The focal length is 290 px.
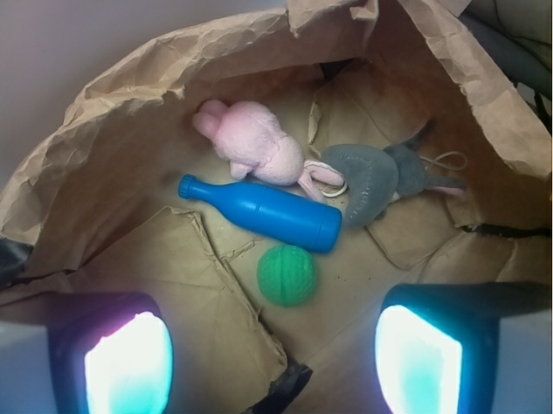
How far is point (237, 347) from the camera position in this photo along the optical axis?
19.3cm

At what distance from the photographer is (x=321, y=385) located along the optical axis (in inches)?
7.43

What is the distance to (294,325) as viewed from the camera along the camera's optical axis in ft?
0.65

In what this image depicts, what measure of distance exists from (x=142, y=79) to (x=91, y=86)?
21 millimetres

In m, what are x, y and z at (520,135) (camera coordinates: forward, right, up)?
(0.104, 0.103, 0.030)

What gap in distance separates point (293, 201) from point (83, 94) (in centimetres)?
12.5

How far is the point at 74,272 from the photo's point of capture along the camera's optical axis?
19.8cm

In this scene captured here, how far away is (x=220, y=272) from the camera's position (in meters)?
0.20

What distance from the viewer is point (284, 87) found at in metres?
0.21

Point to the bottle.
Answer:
(264, 212)

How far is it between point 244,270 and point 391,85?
16.4cm

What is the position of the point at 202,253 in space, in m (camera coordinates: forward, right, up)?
(0.204, -0.043, -0.030)

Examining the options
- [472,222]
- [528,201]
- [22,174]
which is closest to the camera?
[22,174]

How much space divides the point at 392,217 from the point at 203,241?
0.450 ft

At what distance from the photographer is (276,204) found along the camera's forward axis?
0.18m

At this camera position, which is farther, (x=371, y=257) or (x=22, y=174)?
(x=371, y=257)

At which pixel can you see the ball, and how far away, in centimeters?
[288,274], 16.9 centimeters

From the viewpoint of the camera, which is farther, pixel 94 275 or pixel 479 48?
pixel 94 275

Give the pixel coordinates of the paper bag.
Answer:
(130,120)

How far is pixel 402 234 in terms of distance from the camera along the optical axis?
20.1 centimetres
